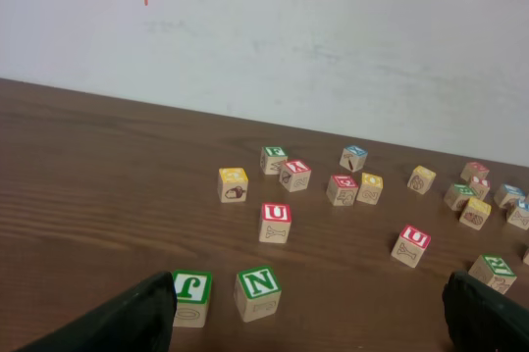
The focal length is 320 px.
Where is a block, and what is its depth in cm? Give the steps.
Pixel: (192, 280)
Opposite edges: (192, 271), (192, 326)
Size in the image = 326 − 271 = 55 px
Actual size ≈ 4.2 cm
Depth = focal length × actual size ÷ size in the image = 320 × 4.2 ÷ 55 = 24.4 cm
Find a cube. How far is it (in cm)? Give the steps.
Pixel: (258, 288)
Opposite edges: (249, 270), (265, 316)
Size in the image = √((265 − 249)² + (316 − 270)²) = 49 px
Actual size ≈ 4.1 cm
Depth = focal length × actual size ÷ size in the image = 320 × 4.1 ÷ 49 = 26.8 cm
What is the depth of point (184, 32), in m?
0.521
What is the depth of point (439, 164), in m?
0.620
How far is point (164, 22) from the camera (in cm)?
51.1
